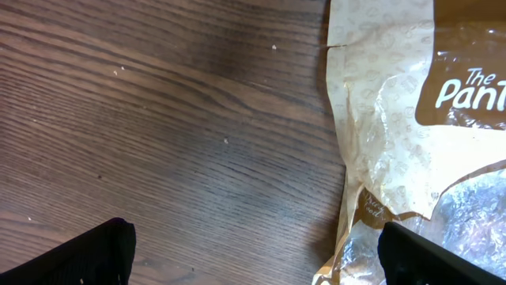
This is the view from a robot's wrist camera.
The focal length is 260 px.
1. Relative to the gripper, how far over to the left or right is the packet, in mm?
Right by 73 mm
2. Need depth of the packet from the camera. Answer in mm.
Approximately 112 mm
3. in gripper frame, up/down to the packet, in mm?
Up by 51 mm
